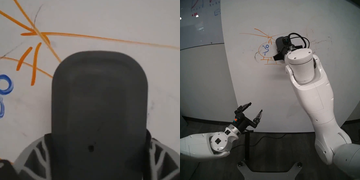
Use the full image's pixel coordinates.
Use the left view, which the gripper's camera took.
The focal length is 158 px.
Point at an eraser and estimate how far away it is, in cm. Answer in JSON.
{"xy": [99, 116], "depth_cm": 9.3}
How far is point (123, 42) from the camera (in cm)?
11.2
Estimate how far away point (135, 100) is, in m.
0.094
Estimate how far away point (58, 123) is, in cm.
9.9
